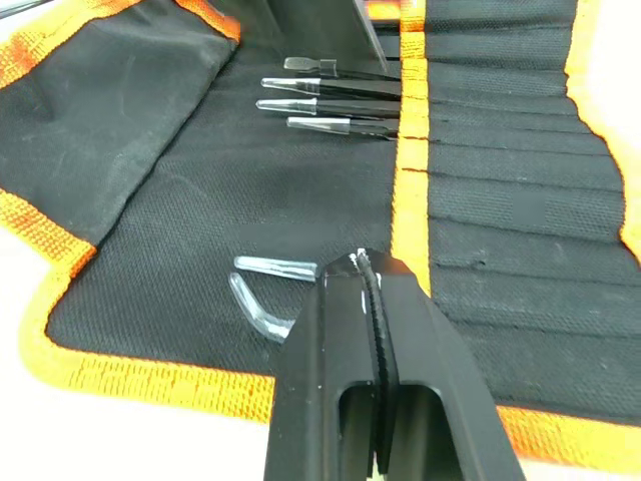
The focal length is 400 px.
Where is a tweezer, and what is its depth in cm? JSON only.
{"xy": [373, 89], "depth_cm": 16.0}
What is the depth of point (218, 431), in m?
0.084
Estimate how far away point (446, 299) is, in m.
0.101
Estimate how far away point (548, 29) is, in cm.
16.9
